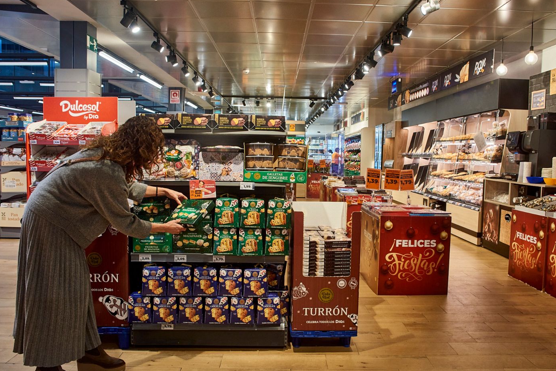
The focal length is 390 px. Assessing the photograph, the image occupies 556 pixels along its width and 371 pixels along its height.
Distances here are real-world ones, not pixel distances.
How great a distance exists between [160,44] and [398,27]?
456cm

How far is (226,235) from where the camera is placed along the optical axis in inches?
116

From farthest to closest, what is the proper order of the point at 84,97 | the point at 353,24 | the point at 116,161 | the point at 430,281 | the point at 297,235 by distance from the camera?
the point at 353,24 > the point at 84,97 > the point at 430,281 > the point at 297,235 > the point at 116,161

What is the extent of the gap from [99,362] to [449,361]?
2.44 meters

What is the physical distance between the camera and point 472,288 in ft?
14.9

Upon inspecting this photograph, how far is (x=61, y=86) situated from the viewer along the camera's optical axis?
6699 mm

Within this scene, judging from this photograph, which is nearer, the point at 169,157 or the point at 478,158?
the point at 169,157

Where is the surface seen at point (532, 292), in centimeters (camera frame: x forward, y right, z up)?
(440, 287, -121)

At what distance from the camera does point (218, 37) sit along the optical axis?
744cm

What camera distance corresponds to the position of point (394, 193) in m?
12.5

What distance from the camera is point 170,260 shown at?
2946 mm

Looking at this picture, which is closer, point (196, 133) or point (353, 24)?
point (196, 133)

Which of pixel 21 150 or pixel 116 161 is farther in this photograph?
pixel 21 150

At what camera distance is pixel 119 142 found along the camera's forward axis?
2.38 metres

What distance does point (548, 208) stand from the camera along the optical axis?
4.27m

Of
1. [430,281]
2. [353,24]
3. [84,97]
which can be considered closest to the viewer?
[430,281]

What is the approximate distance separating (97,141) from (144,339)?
1.53 meters

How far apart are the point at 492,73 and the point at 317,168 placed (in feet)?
25.4

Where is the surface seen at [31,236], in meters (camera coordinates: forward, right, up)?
(2.22, -1.37, -0.29)

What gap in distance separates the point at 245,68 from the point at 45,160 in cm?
624

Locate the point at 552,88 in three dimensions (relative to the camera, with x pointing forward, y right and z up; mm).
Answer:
(6249, 4377, 1540)

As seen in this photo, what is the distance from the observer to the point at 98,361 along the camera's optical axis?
259 centimetres

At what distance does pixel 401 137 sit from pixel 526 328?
32.0 feet
